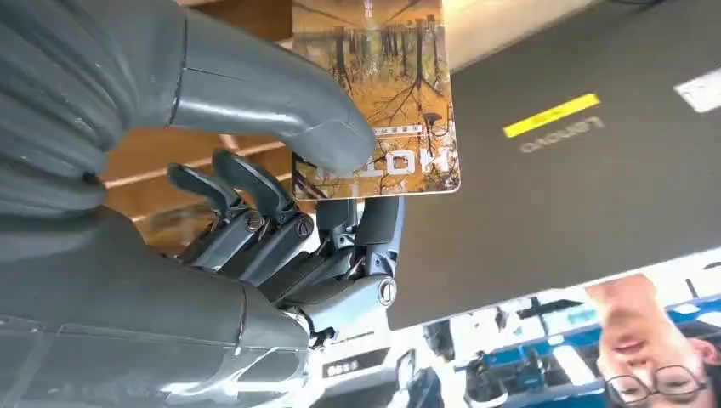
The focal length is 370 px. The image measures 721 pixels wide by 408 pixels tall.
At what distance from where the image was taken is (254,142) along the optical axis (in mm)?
191

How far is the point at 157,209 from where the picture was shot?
200 millimetres

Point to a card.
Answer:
[375,94]

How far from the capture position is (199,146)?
182mm
